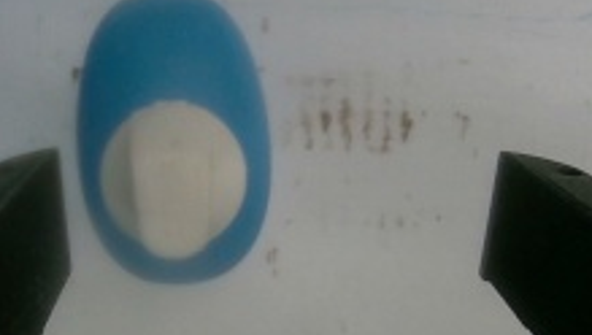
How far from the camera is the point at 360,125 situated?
0.330 m

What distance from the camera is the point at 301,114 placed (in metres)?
0.323

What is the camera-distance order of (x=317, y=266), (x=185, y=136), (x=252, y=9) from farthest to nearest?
(x=317, y=266), (x=252, y=9), (x=185, y=136)

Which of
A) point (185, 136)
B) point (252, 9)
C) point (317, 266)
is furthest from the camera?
point (317, 266)

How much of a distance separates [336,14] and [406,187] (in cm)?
10.3

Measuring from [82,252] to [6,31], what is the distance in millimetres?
124

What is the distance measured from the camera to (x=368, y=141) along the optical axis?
0.332 metres

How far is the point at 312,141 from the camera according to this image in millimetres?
326

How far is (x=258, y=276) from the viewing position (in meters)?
0.329

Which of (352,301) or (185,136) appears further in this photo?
(352,301)

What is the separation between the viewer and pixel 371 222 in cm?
33.8

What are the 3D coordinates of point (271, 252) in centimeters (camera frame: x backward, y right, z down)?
(-32.9, -1.4, 4.8)

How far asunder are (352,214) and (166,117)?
21.8 centimetres

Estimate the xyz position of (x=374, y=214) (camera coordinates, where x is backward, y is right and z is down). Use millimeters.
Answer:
(-338, 43, 27)

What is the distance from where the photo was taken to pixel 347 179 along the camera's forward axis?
1.091ft

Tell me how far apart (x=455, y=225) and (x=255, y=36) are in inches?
6.13

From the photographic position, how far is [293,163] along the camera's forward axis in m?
0.326

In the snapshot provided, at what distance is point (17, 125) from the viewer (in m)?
0.294

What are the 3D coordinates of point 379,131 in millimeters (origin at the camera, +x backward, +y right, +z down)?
(-333, 45, -20)

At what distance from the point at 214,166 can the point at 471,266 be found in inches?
10.28

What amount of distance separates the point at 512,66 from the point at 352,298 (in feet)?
0.517

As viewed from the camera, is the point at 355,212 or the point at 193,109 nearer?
the point at 193,109

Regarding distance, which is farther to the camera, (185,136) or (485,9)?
(485,9)
